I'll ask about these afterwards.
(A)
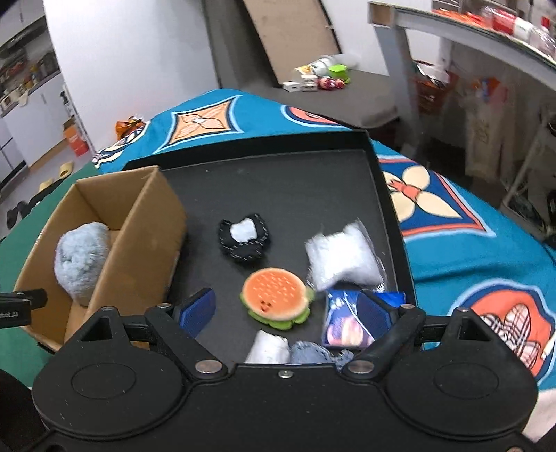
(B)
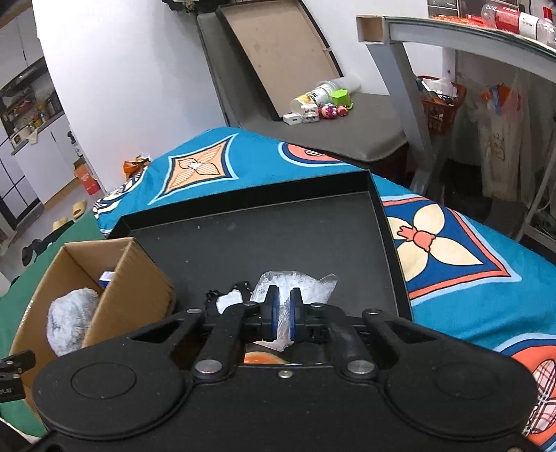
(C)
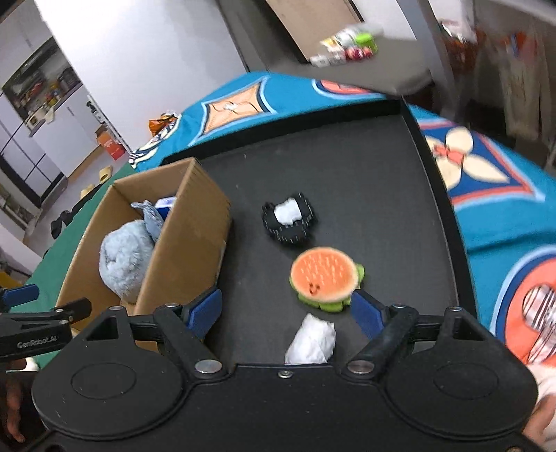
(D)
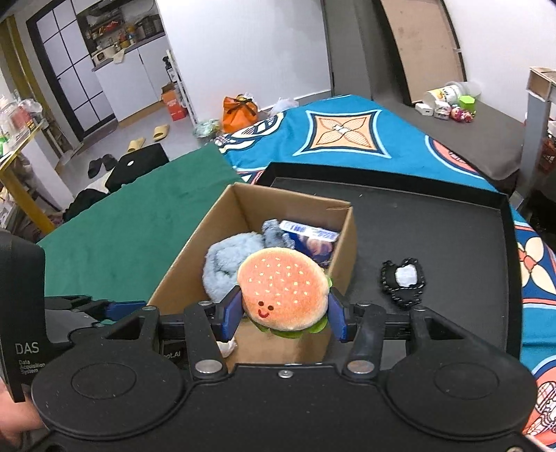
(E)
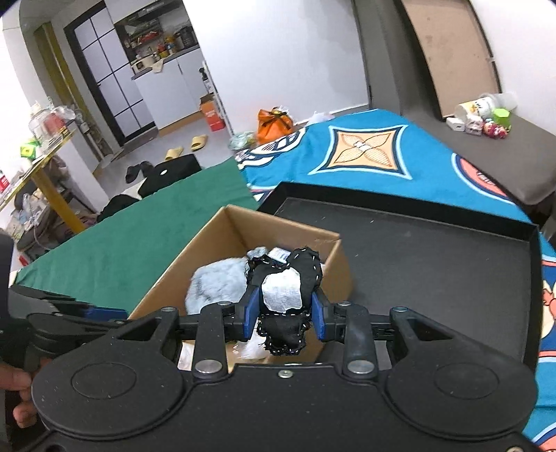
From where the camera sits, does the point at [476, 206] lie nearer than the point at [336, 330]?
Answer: No.
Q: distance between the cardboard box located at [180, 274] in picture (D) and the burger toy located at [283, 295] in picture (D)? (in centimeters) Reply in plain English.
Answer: About 16.2 centimetres apart.
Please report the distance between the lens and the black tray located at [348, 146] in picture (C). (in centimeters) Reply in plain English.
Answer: The depth is 30.3 centimetres.
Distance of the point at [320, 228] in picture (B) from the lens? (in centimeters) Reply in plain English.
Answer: Looks like 28.8 centimetres.
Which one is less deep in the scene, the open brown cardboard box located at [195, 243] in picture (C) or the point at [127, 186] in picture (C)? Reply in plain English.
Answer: The open brown cardboard box located at [195, 243] in picture (C), I think.
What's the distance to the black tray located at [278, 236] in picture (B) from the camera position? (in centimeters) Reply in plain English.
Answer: Looks like 29.5 centimetres.
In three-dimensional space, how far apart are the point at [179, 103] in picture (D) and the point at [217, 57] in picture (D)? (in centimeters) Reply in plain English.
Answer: Around 71.0 centimetres.
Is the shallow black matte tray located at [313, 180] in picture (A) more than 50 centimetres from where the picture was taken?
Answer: No.
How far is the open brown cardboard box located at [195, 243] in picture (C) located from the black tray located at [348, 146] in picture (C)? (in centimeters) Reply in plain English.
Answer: Somewhere around 21.2 centimetres.
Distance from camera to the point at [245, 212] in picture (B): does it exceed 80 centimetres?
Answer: No.
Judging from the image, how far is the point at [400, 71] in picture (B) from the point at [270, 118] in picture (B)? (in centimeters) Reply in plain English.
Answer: Approximately 45.0 centimetres.
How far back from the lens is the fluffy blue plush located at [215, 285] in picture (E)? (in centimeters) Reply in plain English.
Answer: Roughly 24.0 centimetres from the viewpoint.
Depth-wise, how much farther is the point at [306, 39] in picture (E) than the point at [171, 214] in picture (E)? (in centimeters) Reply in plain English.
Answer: Depth difference is 61.5 centimetres.
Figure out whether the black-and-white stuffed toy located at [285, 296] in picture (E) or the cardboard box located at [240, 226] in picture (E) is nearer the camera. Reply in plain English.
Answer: The black-and-white stuffed toy is closest.
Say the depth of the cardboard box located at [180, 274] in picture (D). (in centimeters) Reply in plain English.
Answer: 24.2 centimetres, roughly.
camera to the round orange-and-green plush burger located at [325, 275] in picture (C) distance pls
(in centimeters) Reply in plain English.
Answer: Somewhere near 19.5 centimetres.
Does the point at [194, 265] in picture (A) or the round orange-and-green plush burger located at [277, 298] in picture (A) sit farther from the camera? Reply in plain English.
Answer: That would be the point at [194, 265] in picture (A).
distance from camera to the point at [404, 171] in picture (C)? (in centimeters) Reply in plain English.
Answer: Depth: 25.6 centimetres.
